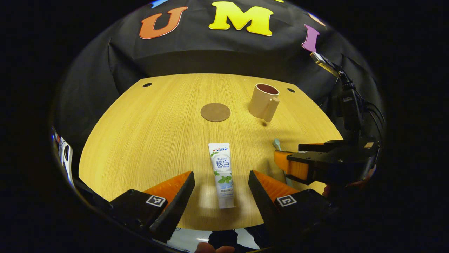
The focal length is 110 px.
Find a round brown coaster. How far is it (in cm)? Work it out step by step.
Location: (215, 112)
Opposite edges: (200, 112), (230, 112)
Size in the image = 230 - 200 = 30 px
True size ≈ 9.0 cm
Distance = focal length * true size / size in the image = 110 * 9.0 / 30 = 33.0 cm
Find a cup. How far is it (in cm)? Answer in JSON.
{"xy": [263, 101], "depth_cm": 28.3}
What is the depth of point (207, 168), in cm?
21.2
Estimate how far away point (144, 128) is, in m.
0.260
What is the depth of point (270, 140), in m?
0.277
